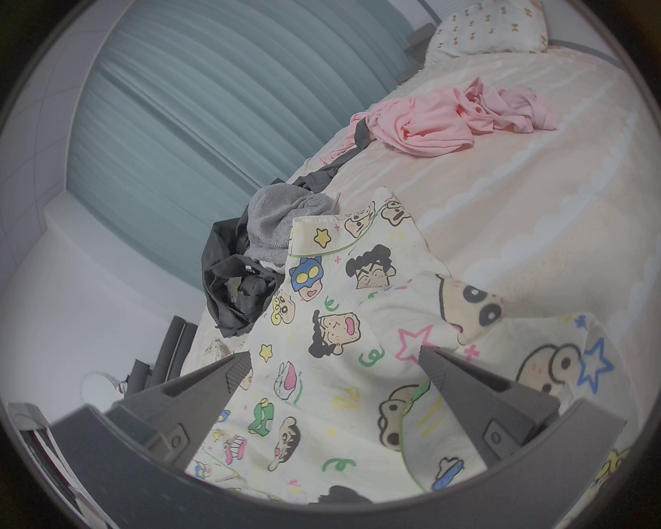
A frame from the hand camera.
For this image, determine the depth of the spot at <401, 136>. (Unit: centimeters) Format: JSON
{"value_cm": 19.1}
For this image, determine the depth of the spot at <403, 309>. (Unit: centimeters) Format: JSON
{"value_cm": 11.3}
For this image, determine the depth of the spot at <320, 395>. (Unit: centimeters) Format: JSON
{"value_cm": 12.0}
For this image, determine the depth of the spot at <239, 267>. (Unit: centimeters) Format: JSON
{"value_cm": 27.7}
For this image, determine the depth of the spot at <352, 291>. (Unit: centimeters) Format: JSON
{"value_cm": 15.6}
